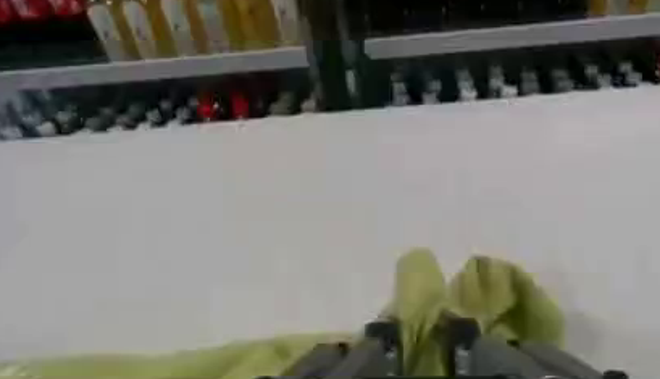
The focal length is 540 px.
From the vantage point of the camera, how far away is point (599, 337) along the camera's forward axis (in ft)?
0.90

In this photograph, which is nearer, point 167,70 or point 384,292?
point 384,292

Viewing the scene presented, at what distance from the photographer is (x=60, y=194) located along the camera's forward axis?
1.761 feet

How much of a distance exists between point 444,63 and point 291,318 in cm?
102.6

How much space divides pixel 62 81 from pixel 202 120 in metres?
0.28

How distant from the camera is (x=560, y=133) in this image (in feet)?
1.58

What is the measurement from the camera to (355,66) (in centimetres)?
102.4

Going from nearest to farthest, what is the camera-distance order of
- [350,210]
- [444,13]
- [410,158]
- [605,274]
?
[605,274], [350,210], [410,158], [444,13]

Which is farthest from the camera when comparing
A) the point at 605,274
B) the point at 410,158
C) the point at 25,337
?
the point at 410,158

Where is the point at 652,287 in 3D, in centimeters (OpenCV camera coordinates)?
(19.8, 6.0, 30.0)

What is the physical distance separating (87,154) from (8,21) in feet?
2.42

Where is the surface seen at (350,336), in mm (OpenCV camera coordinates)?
(13, 85, 307)

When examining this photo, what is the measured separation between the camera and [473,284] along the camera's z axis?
0.892 ft

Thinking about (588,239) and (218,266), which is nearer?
(588,239)

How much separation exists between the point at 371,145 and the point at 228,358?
27.5 centimetres

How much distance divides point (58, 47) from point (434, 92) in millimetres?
784

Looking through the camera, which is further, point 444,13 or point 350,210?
point 444,13

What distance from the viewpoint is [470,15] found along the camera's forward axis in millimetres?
1017

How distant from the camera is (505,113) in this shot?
53.5 centimetres

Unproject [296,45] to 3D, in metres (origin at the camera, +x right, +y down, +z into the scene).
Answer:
(-0.061, -0.280, 1.083)

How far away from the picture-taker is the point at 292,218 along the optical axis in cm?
43.7

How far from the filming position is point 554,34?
968 mm

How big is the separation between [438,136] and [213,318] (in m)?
0.28
